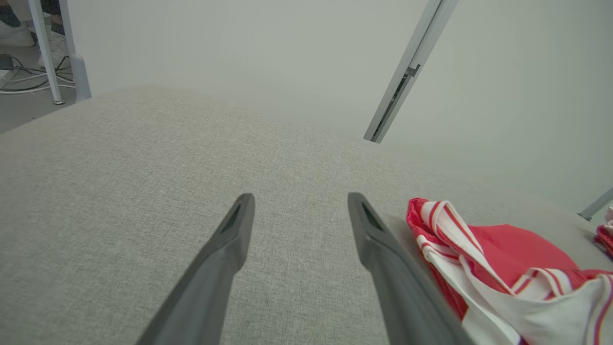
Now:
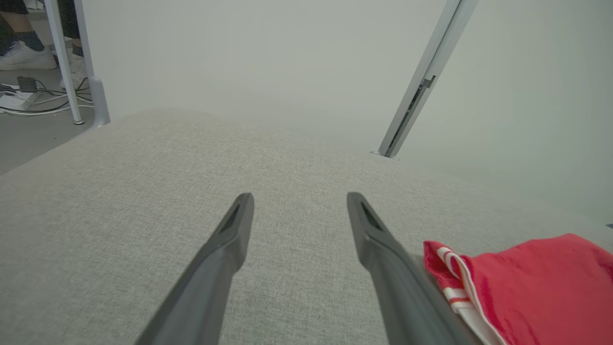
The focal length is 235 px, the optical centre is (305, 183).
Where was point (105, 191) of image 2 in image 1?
[91, 157]
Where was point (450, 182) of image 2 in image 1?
[427, 164]
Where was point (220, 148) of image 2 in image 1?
[205, 123]
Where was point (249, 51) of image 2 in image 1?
[237, 32]
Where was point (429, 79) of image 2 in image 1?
[414, 68]
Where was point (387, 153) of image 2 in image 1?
[372, 139]
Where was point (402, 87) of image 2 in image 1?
[387, 75]
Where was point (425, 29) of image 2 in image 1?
[411, 18]
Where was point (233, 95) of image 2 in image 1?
[220, 77]
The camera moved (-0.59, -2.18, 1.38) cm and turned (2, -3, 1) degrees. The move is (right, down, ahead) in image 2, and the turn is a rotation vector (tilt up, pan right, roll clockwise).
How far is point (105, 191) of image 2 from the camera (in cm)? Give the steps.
Same point in image 1: (91, 157)
Lens distortion: too large to triangulate
Depth by eye ~ 21.7 cm
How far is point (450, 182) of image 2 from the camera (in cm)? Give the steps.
Same point in image 1: (427, 164)
Lens distortion: small
With the camera's turn undone = (427, 164) rotated by (-2, 3, -1) degrees = (442, 170)
Shift in y = 170 - 182 = -12 px
Pixels from centre = 170 - 183 = -13 px
Depth = (focal length * move down - pixels from centre * move ahead) / shift = (235 * (-2.18) - (-13) * 1.38) / (-12) = (-512.3 - (-17.94)) / (-12) = -494.36 / (-12) = 41.2 cm
